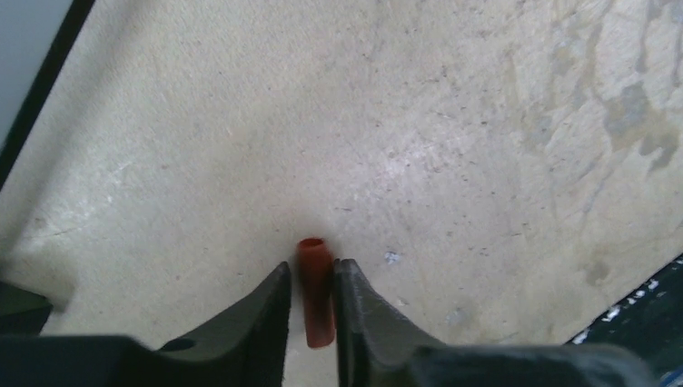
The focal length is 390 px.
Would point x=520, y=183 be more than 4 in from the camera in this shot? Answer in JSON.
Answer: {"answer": true}
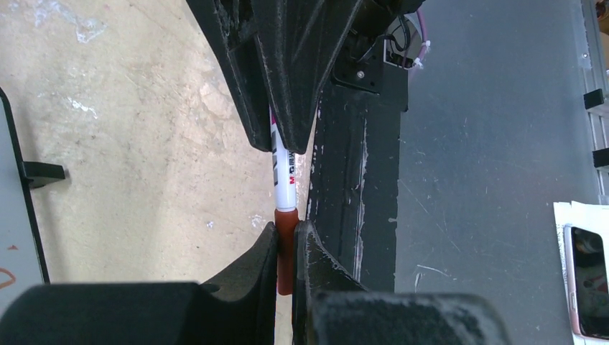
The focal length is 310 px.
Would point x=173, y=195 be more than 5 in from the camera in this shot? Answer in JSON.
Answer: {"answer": true}
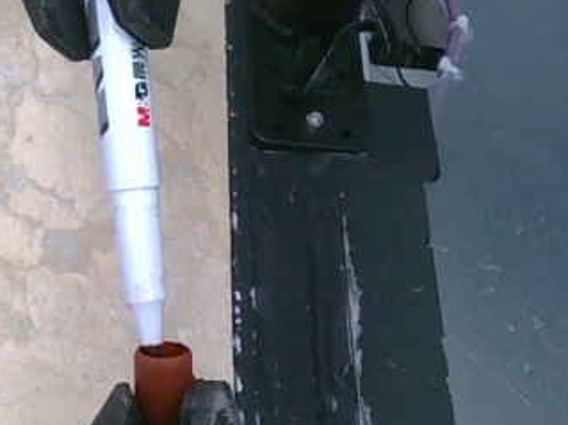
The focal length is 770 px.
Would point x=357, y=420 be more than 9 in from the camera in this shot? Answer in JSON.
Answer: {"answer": true}
